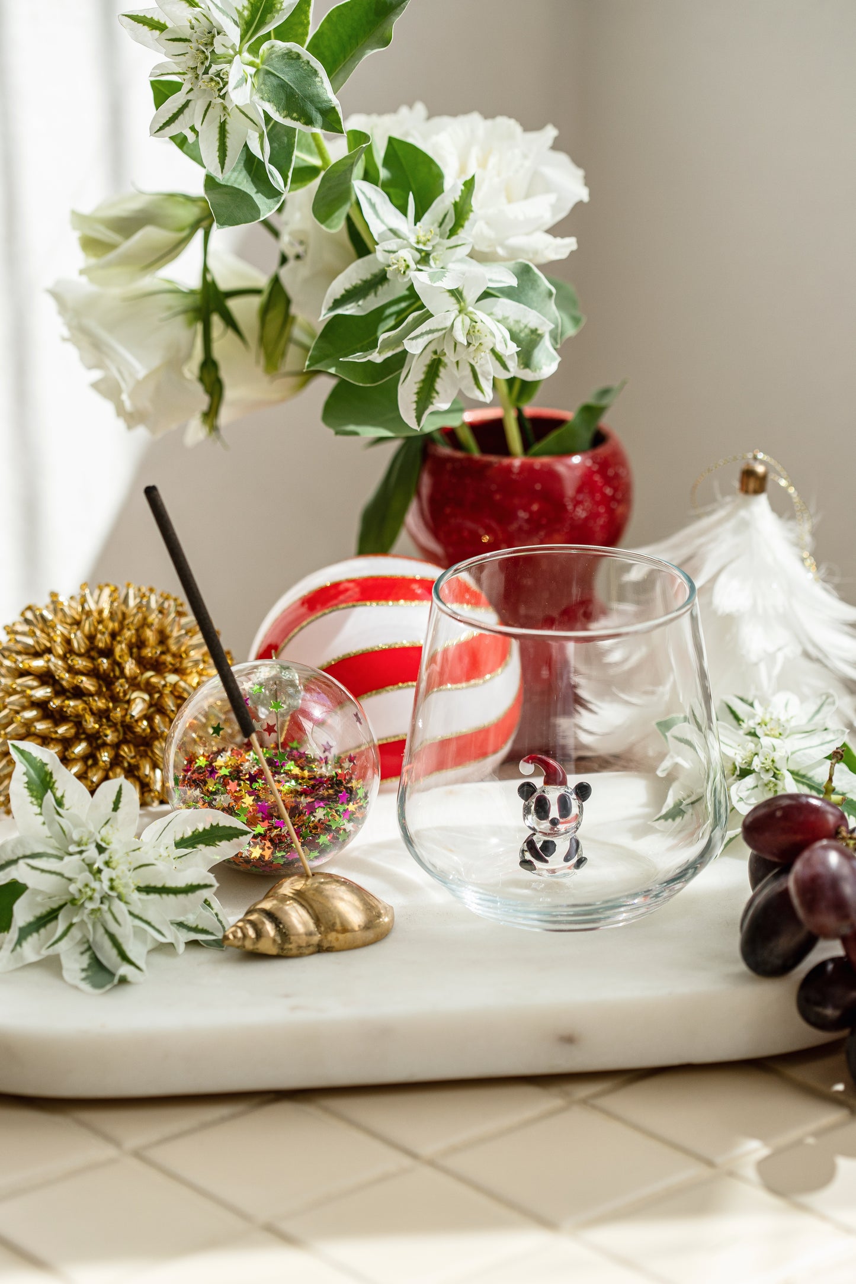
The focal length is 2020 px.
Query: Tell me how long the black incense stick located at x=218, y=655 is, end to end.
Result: around 12 centimeters
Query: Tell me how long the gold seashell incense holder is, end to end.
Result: around 4 centimeters
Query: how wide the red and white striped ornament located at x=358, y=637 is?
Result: Probably around 7 centimeters.
